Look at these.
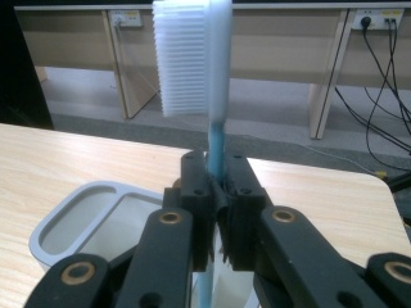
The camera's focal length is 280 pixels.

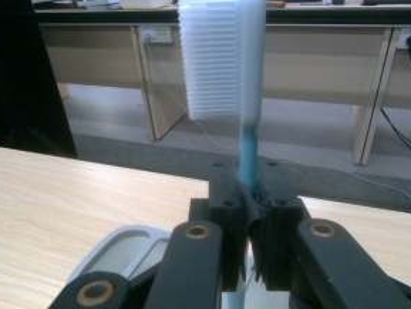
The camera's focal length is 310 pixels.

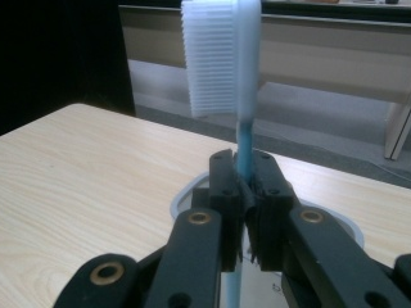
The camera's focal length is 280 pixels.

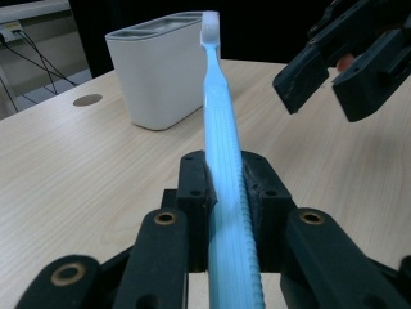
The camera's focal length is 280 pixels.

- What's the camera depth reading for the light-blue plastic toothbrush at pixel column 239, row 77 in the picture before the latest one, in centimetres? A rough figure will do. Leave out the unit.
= 8
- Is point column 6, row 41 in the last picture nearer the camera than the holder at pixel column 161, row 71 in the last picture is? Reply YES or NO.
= NO
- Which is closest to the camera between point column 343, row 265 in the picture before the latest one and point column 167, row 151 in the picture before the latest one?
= point column 343, row 265 in the picture before the latest one
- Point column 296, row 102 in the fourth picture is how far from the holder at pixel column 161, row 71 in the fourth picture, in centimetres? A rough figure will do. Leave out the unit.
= 18
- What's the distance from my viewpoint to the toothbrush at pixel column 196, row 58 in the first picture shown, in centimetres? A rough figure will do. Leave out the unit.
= 8
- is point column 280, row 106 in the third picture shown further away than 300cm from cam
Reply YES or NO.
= NO
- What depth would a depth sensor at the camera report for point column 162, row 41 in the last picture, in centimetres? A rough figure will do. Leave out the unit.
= 29
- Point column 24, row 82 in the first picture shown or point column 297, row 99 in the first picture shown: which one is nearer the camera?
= point column 24, row 82 in the first picture shown
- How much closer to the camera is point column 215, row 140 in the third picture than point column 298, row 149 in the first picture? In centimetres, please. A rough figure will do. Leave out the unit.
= 105
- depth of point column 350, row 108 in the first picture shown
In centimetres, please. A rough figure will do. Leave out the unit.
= 189
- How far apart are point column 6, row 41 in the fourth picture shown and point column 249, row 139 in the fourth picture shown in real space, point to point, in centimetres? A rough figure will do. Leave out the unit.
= 154
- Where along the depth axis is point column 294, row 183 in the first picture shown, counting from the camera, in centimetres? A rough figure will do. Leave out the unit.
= 38
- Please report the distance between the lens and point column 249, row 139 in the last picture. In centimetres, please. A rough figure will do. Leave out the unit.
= 32
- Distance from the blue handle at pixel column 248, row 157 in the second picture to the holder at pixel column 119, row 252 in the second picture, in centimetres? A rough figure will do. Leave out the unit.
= 19
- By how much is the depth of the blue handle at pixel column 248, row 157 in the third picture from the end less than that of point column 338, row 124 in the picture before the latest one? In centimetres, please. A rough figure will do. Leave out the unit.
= 177
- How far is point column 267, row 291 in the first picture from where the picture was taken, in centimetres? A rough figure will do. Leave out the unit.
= 7
